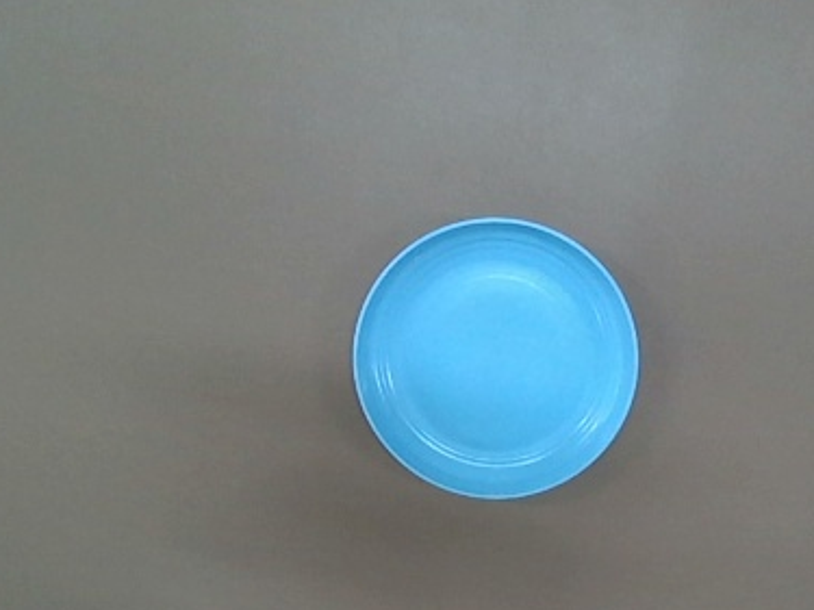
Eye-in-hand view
To fit around the blue plate, the fingers should spread 19.6cm.
